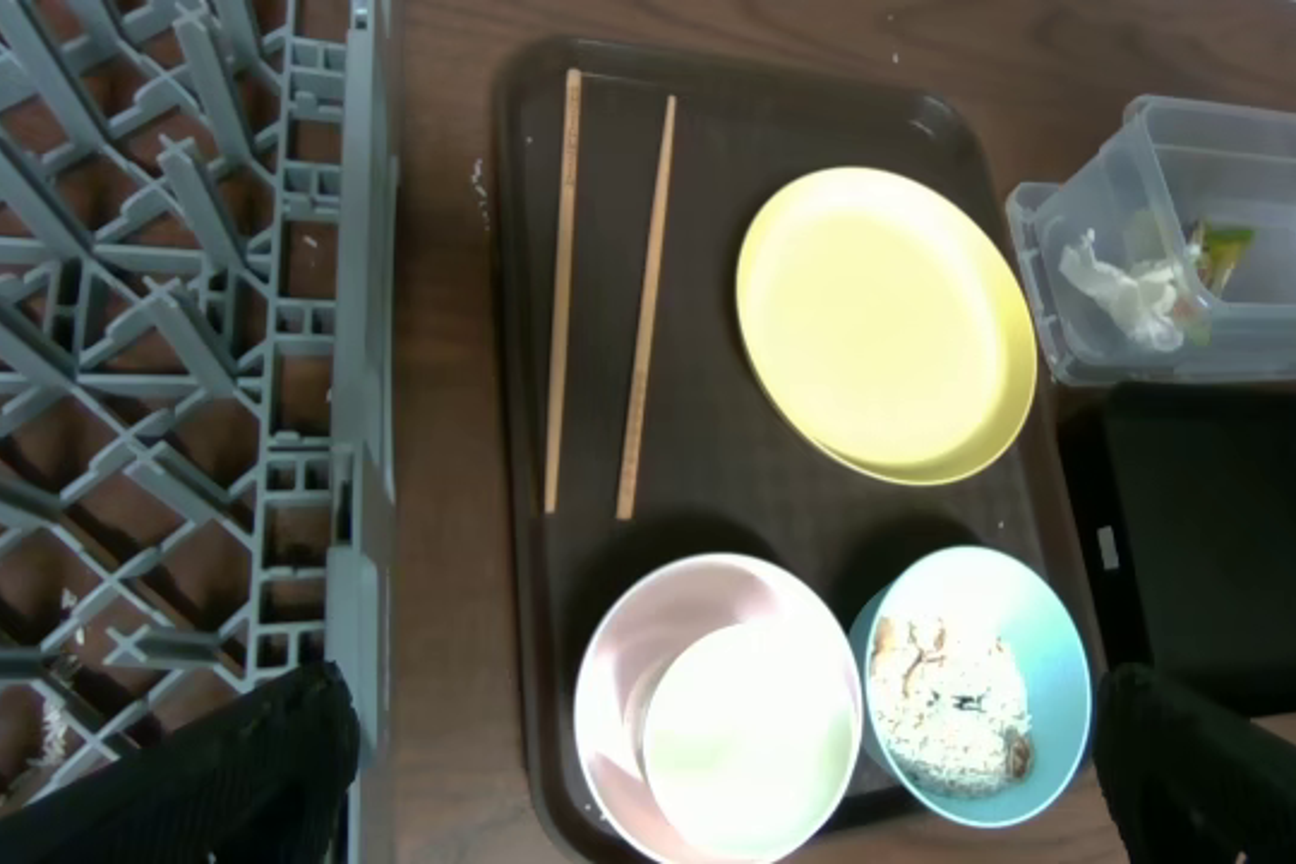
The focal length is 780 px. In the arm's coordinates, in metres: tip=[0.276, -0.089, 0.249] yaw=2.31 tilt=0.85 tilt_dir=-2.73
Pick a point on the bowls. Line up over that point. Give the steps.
Bowls: at (630, 661)
Spot straight below the gripper: (502, 704)
Gap right in the picture ≈ 0.046 m
Gap up in the picture ≈ 0.018 m
Picture right, in the arm's axes = (cos(yaw), sin(yaw)) = (cos(2.31), sin(2.31)) = (-0.674, 0.739)
Picture up, in the arm's axes = (-sin(yaw), cos(yaw)) = (-0.739, -0.674)
Move = gap right × picture right + gap up × picture up = 0.046 × (-0.674, 0.739) + 0.018 × (-0.739, -0.674) = (-0.044, 0.022) m
New position = tip + move = (0.276, -0.089) + (-0.044, 0.022) = (0.232, -0.067) m
Length of the move = √((-0.044)² + 0.022²) = 0.049 m
Lined up already (within 0.02 m)? 0.049 ≥ 0.02, so no
